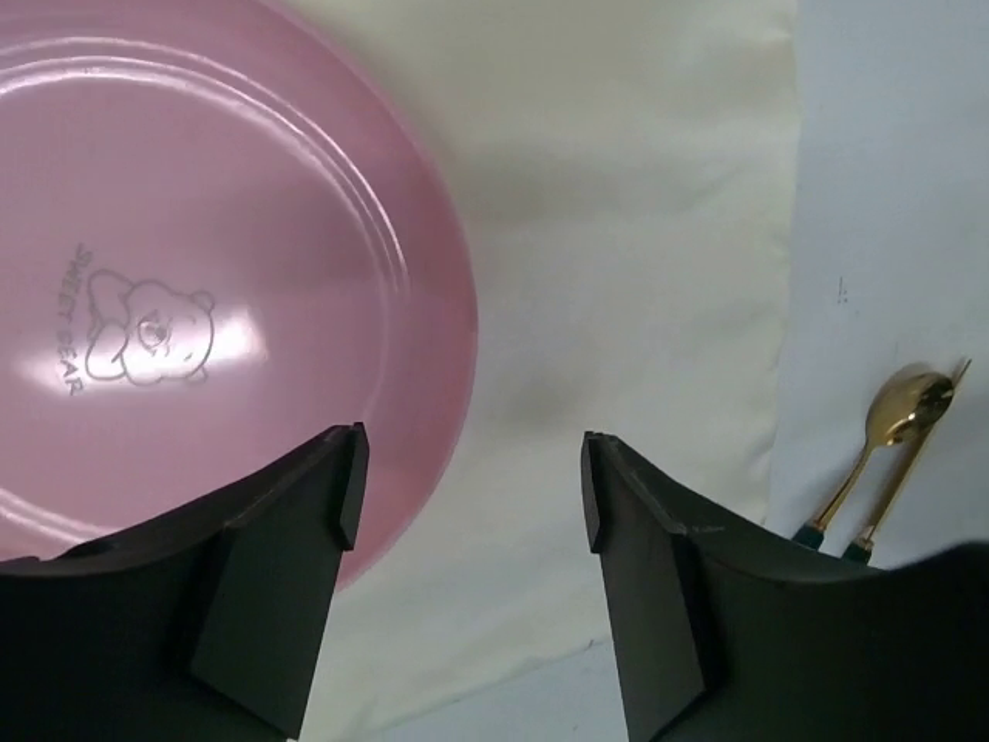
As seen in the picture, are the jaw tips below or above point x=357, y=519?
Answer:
above
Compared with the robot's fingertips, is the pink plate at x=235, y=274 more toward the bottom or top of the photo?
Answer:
top
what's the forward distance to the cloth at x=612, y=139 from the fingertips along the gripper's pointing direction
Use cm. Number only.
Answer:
12
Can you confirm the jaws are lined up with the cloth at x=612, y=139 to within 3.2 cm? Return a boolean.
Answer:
false
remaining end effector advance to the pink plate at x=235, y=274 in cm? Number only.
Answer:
7
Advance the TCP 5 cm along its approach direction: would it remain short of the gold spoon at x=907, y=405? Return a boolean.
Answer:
true
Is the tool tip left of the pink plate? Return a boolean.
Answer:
false
